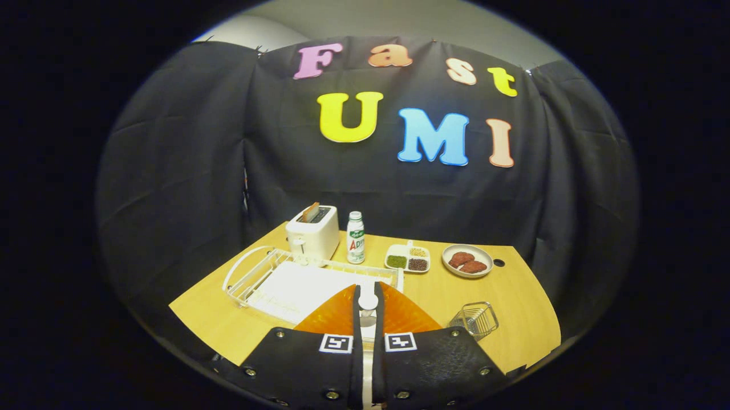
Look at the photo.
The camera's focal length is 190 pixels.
If I drew a straight line from the white bottle located at column 356, row 239 to the white toaster located at column 313, row 233, how long would it be?
[1] 0.292 meters [2] 0.192 meters [3] 0.126 meters [4] 0.082 meters

3

Where along the depth axis is the white dish rack located at column 250, row 273, counting from the camera?
[1] 0.717 meters [2] 0.121 meters [3] 0.397 meters [4] 0.219 meters

3

distance camera the white bottle located at column 356, row 239
[1] 0.950 meters [2] 0.307 meters [3] 1.671 meters [4] 0.540 meters

4

Give me the depth of the white toaster located at column 313, row 233.
[1] 0.496 meters [2] 1.709 meters [3] 0.267 meters [4] 0.921 meters

1

Tell me how far it is between the white dish rack located at column 250, row 273 and point column 476, row 99.
[1] 0.371 meters [2] 1.303 meters [3] 0.695 meters [4] 2.442 meters

2

What's the depth of point column 507, row 237 in this frame?
[1] 1.546 meters [2] 0.857 meters

2

Please determine how far apart point column 278, row 147 and point column 481, row 322 are.
[1] 0.595 meters [2] 0.306 meters [3] 2.253 meters [4] 1.158 meters

4

Camera-to-point column 286, row 98 range?
[1] 0.423 meters [2] 0.791 meters

2

